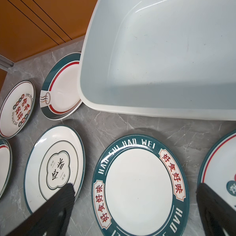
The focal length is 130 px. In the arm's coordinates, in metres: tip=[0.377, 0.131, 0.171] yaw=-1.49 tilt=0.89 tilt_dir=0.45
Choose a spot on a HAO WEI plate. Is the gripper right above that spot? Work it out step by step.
HAO WEI plate: pixel (140, 184)
Going straight down, the gripper lands at: (169, 175)
Error right in the image: about -0.054 m
Error up in the image: about -0.016 m
Image right, in the arm's axes = (cos(yaw), sin(yaw)) = (cos(-1.49), sin(-1.49)) = (0.081, -0.997)
Image up, in the arm's axes = (-sin(yaw), cos(yaw)) = (0.997, 0.081)
Move = error right * image right + error up * image up = -0.054 * (0.081, -0.997) + (-0.016) * (0.997, 0.081) = (-0.020, 0.053) m
Goal = tip + move = (0.377, 0.131) + (-0.020, 0.053) = (0.357, 0.184) m
Distance to move = sqrt((-0.020)^2 + 0.053^2) = 0.057 m
Lined up (within 0.02 m)? 0.057 >= 0.02, so no
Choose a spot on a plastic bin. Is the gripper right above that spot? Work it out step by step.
Plastic bin: pixel (195, 61)
Going straight down, the gripper lands at: (169, 175)
Error right in the image: about 0.069 m
Error up in the image: about 0.197 m
Image right, in the arm's axes = (cos(yaw), sin(yaw)) = (cos(-1.49), sin(-1.49)) = (0.081, -0.997)
Image up, in the arm's axes = (-sin(yaw), cos(yaw)) = (0.997, 0.081)
Move = error right * image right + error up * image up = 0.069 * (0.081, -0.997) + 0.197 * (0.997, 0.081) = (0.202, -0.053) m
Goal = tip + move = (0.377, 0.131) + (0.202, -0.053) = (0.579, 0.078) m
Distance to move = sqrt(0.202^2 + (-0.053)^2) = 0.209 m
Lined up (within 0.02 m)? 0.209 >= 0.02, so no
